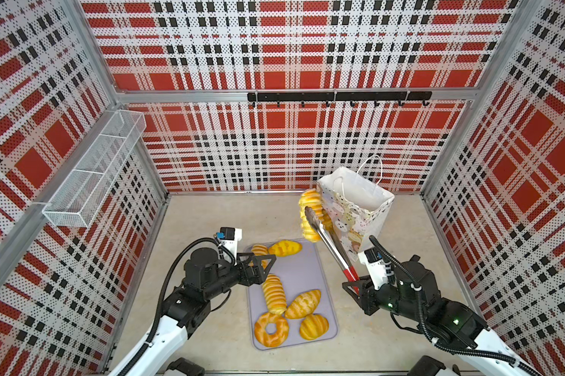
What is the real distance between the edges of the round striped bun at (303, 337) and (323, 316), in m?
0.086
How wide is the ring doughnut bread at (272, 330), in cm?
10.8
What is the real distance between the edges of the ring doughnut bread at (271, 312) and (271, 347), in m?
0.100
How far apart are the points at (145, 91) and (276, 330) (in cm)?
87.9
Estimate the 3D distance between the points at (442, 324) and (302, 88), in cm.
77.8
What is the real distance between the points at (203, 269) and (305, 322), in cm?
41.2
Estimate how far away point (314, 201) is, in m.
0.737
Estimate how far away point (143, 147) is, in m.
1.066
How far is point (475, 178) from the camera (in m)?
0.960
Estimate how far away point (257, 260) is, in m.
0.647
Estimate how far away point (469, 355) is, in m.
0.481
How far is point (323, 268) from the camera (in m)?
0.984
